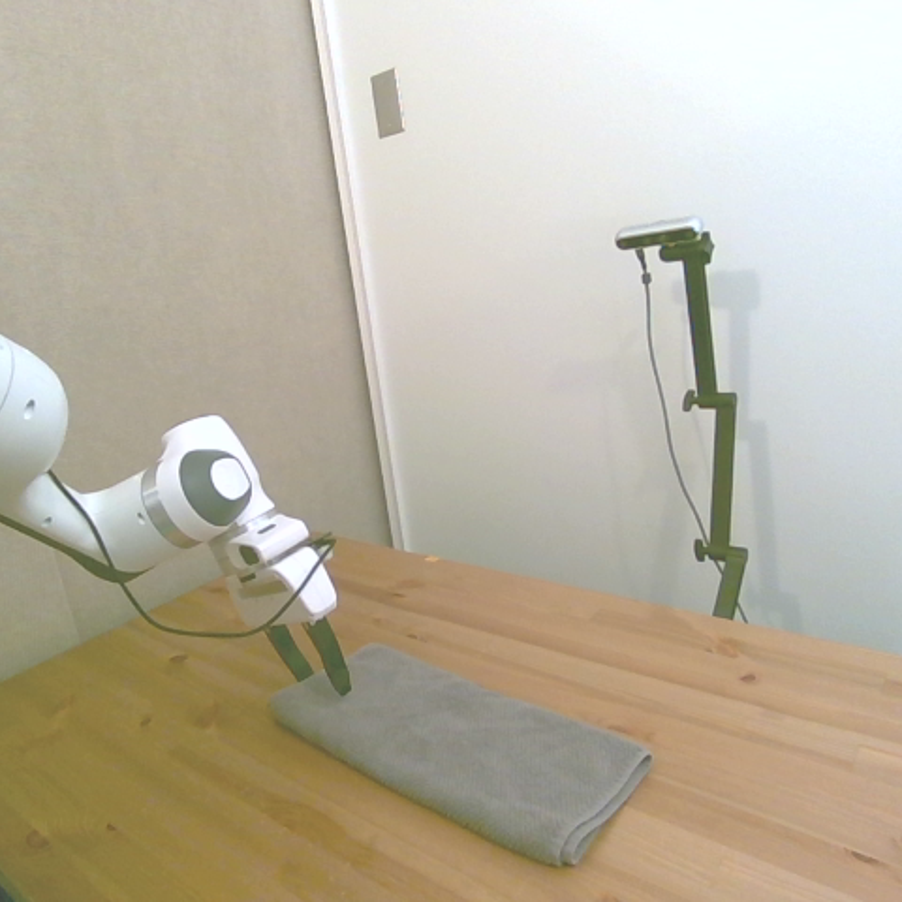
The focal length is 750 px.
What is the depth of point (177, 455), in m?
0.756
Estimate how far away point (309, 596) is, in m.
0.788
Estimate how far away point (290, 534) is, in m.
0.806
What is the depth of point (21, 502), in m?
0.634
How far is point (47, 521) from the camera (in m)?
0.688
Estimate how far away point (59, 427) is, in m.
0.579
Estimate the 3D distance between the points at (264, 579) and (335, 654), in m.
0.118
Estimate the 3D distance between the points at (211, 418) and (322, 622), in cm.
26.1
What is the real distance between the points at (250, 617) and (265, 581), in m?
0.096
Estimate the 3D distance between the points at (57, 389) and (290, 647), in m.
0.453
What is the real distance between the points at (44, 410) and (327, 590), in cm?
35.1
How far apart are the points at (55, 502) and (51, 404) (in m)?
0.167
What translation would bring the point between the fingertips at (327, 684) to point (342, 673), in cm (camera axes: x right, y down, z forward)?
2.2, -2.5, -3.9
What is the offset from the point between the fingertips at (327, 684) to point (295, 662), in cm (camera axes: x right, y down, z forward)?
-4.2, -1.9, 2.6
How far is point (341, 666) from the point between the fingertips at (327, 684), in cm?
5.6
